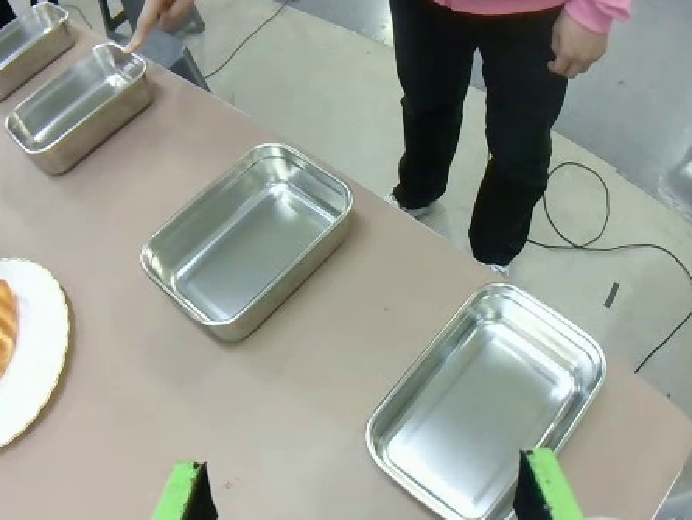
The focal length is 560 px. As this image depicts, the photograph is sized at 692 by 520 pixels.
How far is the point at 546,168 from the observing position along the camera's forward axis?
46.97 inches

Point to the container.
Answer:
(80, 106)

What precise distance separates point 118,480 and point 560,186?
161.3 cm

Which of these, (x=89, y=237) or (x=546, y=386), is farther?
(x=89, y=237)

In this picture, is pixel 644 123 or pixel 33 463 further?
pixel 644 123

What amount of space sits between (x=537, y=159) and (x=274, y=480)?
0.930 m

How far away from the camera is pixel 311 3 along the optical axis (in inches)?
92.02

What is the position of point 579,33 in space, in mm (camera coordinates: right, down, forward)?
(344, -342, 743)

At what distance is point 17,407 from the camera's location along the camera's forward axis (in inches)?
18.47

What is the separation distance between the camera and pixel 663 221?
1623 mm

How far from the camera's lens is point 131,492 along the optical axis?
436mm

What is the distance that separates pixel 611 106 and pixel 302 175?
177.1 centimetres

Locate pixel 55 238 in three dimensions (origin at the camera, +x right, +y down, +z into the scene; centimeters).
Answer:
(-33.3, -3.0, 58.8)

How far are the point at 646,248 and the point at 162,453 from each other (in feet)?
5.188

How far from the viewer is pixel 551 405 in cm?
45.5

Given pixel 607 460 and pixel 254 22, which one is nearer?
pixel 607 460

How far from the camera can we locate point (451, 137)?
1.316 m

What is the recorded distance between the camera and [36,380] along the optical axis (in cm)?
48.3
